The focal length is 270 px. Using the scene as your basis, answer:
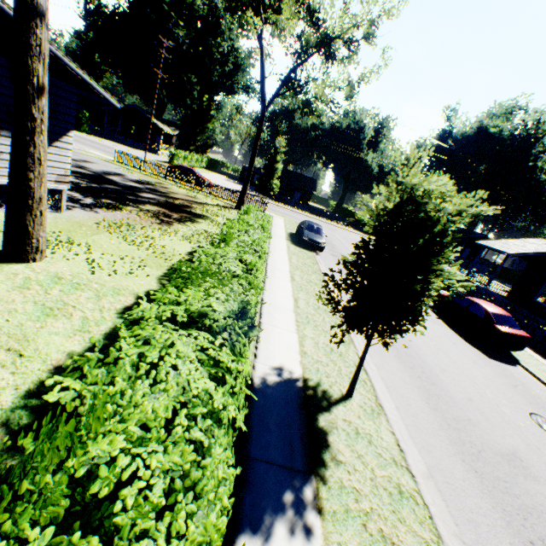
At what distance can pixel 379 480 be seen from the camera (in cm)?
453

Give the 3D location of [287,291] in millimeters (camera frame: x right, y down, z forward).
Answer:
(590, 725, 10797)

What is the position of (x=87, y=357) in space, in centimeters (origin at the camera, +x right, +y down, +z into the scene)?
(-157, 71, 230)

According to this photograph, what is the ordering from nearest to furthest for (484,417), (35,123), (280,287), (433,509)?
(433,509), (35,123), (484,417), (280,287)

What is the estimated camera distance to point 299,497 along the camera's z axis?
3.87m

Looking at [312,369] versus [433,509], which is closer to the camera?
[433,509]

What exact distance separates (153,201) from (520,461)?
63.4 feet

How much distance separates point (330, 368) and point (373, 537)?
345 centimetres

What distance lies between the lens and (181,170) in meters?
29.4

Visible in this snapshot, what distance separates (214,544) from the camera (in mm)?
1548

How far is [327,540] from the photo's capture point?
11.5ft

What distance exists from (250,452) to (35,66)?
855cm

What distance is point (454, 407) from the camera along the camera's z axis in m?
7.43

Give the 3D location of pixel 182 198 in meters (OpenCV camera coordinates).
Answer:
(-7.06, -5.86, 21.42)

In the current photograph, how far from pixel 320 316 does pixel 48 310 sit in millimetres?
7547

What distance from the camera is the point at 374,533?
3770 millimetres

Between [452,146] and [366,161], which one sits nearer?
[366,161]

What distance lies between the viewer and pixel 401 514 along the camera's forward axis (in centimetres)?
413

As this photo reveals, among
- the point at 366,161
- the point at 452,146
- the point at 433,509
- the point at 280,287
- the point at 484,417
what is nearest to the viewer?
the point at 433,509

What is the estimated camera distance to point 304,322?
886 cm

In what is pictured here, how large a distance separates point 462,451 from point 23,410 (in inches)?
322

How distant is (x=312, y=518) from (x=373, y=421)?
2.59 metres
